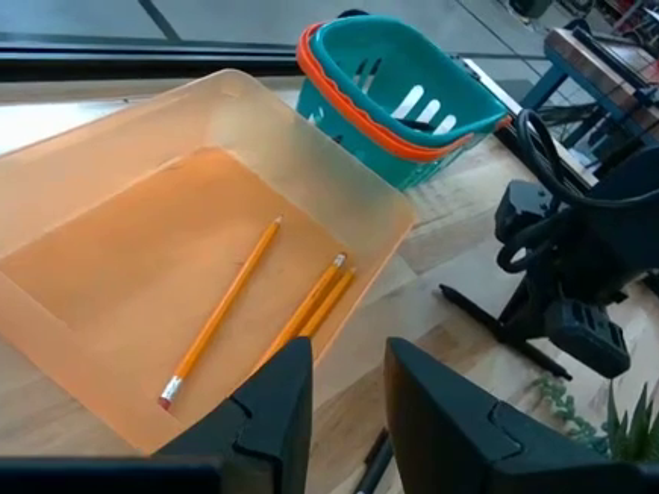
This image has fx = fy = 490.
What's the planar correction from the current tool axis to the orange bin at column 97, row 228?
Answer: left by 15 cm, then down by 2 cm
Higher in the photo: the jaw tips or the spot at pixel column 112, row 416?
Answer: the jaw tips
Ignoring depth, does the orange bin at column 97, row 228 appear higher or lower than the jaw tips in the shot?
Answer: higher
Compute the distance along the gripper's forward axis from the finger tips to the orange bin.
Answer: around 21 cm
